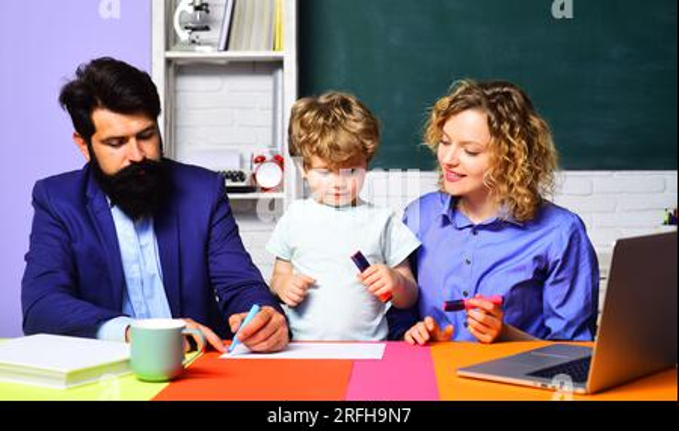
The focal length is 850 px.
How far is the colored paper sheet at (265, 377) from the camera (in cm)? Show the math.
Edge pixels: (170, 382), (348, 381)
True span ≈ 27.7 cm
Apparent span = √((348 − 170)² + (382 − 381)²) = 178 px
Distance = focal length × true span ÷ apparent span = 850 × 27.7 ÷ 178 = 132.3 cm
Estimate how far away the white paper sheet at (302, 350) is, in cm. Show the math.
Edge pixels: (221, 355), (383, 354)
True span ≈ 29.6 cm
Apparent span = √((383 − 221)² + (355 − 354)²) = 162 px
Distance = focal length × true span ÷ apparent span = 850 × 29.6 ÷ 162 = 155.3 cm
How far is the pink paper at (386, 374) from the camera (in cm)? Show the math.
Edge pixels: (346, 388), (437, 388)
True span ≈ 14.4 cm
Apparent span = 437 − 346 = 91 px
Distance = focal length × true span ÷ apparent span = 850 × 14.4 ÷ 91 = 134.5 cm
